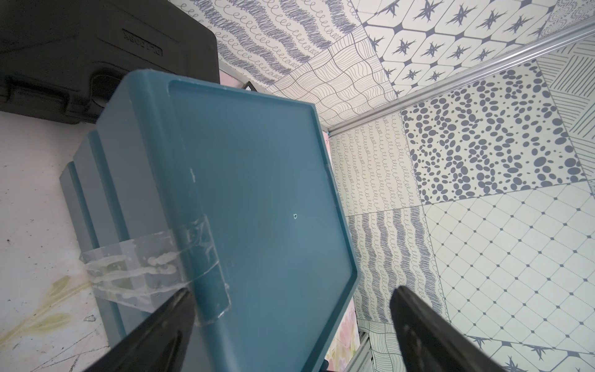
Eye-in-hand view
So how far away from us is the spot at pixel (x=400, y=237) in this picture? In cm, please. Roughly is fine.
about 72 cm

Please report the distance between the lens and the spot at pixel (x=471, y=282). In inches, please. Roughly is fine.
about 23 in

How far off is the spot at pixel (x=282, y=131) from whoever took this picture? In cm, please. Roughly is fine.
about 19 cm

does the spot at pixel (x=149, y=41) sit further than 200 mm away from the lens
yes

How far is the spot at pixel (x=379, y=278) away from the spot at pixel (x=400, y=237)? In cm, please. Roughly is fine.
about 16 cm

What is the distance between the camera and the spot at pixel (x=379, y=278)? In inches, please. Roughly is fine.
about 29 in

